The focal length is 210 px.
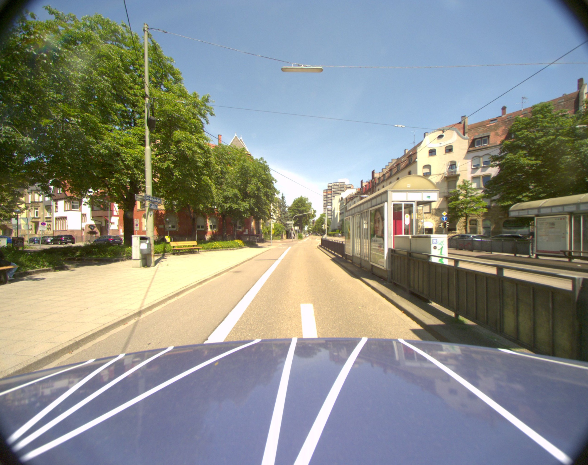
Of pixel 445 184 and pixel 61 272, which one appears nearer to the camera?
pixel 61 272

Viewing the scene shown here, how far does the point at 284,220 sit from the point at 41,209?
53.8 meters

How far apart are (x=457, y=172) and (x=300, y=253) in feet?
116

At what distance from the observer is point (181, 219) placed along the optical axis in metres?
32.8

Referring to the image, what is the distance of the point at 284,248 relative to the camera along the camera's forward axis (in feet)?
76.4

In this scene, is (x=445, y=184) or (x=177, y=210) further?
(x=445, y=184)

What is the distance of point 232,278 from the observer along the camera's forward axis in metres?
7.89

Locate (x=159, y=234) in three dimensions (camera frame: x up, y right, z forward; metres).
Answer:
(0.03, -20.19, 30.64)

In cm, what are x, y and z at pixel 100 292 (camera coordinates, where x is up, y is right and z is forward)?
(-155, -526, 557)

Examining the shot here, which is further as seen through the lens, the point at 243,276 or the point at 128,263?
the point at 128,263

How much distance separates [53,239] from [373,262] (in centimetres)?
5426

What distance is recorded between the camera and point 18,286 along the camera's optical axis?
5832 mm

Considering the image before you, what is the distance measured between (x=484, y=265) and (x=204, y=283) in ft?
41.7

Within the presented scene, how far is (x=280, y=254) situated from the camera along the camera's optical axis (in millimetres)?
16890

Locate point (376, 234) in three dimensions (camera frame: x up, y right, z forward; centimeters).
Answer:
(0, 252, 643)

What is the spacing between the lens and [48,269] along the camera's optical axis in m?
7.24

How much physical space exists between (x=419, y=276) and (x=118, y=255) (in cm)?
1312

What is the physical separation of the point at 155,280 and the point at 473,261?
609 inches

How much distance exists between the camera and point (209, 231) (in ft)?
118

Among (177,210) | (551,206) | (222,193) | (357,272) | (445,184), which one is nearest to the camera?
(357,272)

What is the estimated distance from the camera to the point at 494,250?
12866 mm

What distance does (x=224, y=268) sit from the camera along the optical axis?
385 inches

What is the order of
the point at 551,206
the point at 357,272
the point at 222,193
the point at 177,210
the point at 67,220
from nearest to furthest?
the point at 357,272 → the point at 551,206 → the point at 222,193 → the point at 177,210 → the point at 67,220
